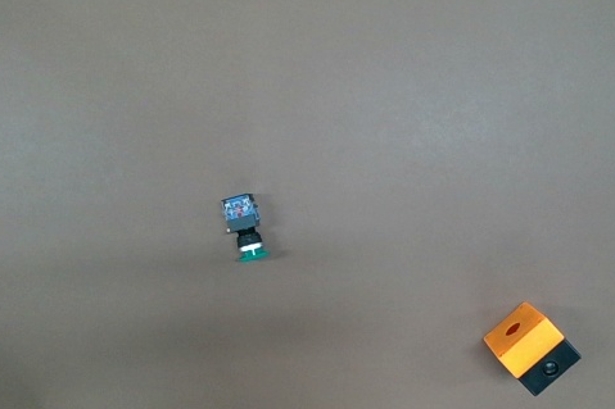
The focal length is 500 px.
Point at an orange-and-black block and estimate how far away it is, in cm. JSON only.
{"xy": [530, 348], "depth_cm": 56.1}
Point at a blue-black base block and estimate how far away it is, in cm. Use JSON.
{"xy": [563, 357], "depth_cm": 56.3}
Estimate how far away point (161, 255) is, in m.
0.62
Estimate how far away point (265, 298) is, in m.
0.63
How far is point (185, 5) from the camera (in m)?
0.57
